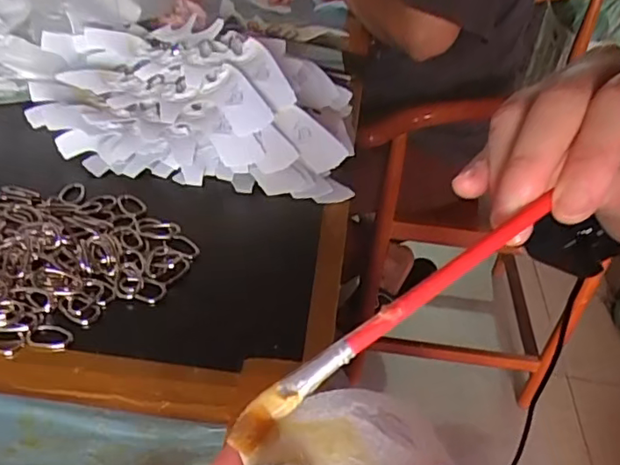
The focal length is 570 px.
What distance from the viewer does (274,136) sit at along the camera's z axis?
1.808ft

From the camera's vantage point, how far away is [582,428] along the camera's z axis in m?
1.317

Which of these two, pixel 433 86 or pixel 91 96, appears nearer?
pixel 91 96

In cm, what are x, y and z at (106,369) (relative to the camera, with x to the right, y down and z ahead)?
(-12.9, 8.8, 35.3)

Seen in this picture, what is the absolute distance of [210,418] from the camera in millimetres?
329

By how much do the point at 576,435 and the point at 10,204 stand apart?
1.317 m

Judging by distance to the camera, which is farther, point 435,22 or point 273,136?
point 435,22

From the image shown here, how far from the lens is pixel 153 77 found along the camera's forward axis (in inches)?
23.74

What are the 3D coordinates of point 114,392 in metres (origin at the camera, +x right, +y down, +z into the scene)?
(-0.119, 0.099, 0.338)

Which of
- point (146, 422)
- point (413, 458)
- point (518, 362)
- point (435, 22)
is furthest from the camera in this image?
point (518, 362)

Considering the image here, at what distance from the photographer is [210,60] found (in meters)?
0.600

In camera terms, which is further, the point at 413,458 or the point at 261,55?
the point at 261,55

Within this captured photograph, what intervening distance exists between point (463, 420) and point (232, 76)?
3.302 feet

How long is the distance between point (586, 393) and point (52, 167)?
1.332m

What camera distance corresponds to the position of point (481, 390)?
128.7 cm

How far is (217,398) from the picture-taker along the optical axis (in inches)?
13.39

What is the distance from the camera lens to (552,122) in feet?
0.651

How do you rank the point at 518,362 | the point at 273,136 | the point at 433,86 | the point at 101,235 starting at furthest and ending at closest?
the point at 518,362 → the point at 433,86 → the point at 273,136 → the point at 101,235

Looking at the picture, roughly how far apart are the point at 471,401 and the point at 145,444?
111.4cm

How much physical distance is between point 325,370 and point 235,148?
40.5 cm

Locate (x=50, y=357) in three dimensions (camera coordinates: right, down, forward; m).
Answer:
(-0.166, 0.081, 0.357)

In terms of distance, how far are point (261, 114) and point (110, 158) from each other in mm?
146

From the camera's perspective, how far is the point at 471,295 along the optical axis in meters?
1.687
